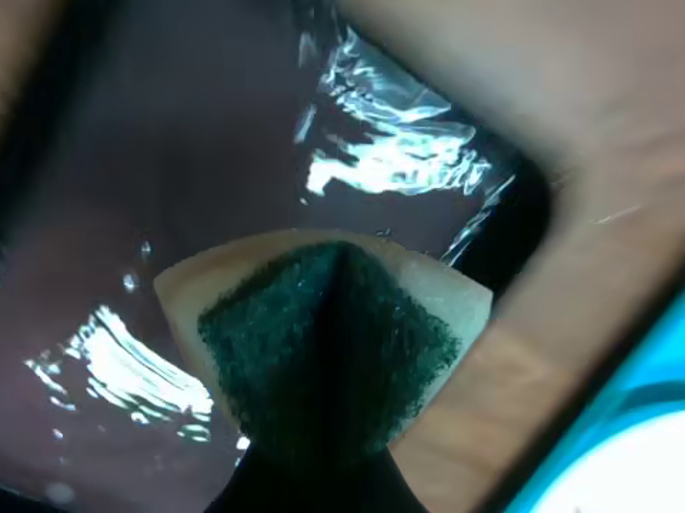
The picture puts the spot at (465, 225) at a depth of 0.215 m.
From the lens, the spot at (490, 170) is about 0.208 m away.
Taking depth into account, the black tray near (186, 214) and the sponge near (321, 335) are 0.139 m apart.
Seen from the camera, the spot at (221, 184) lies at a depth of 0.189 m.
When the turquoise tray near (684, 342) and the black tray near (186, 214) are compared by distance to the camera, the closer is the black tray.
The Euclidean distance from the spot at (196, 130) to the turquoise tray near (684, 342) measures 0.273 m.
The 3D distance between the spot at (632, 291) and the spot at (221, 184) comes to 0.213 m.
